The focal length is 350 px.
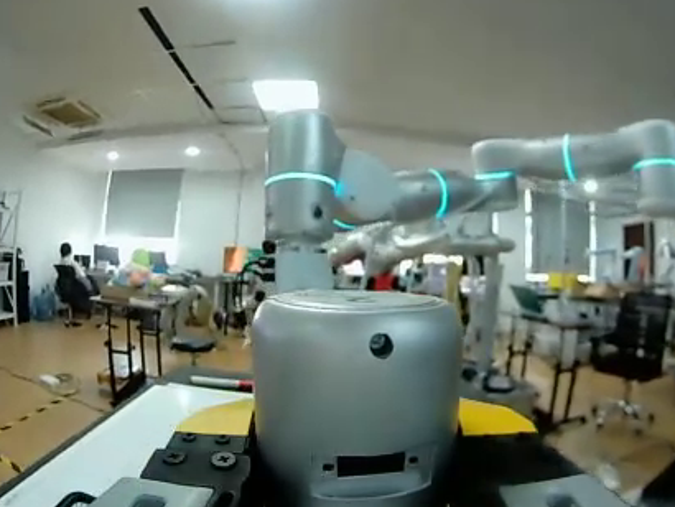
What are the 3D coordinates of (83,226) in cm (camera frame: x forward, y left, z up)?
(431.9, 392.7, 40.7)

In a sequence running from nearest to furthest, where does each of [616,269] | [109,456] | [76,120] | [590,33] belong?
[109,456]
[590,33]
[76,120]
[616,269]

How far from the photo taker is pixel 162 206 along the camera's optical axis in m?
4.54

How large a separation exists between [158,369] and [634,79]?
4692 millimetres

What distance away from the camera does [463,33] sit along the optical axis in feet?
6.53

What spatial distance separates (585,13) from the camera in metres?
1.41

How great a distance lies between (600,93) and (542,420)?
9.274 feet

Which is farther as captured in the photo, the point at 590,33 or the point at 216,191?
the point at 216,191

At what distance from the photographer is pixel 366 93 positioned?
307.1 centimetres

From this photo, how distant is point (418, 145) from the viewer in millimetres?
4115

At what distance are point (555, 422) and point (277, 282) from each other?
7.550 feet

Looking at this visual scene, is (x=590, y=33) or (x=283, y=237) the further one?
(x=590, y=33)

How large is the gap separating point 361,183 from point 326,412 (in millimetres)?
452

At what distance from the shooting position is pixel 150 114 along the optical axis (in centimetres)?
338.4

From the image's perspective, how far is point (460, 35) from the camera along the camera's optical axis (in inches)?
79.26

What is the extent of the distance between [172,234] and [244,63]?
2.83 m

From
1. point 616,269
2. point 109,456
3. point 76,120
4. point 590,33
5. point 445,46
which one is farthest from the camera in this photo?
point 616,269

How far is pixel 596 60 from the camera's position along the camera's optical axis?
1.83 m

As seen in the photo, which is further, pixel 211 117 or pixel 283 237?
pixel 211 117

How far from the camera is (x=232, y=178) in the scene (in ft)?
15.30

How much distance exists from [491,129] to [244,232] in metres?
3.39

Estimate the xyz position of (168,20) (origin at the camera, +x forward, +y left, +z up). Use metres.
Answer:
(1.833, 1.217, 1.617)

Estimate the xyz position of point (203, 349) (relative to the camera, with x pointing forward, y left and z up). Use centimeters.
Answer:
(227.7, 95.4, -67.6)
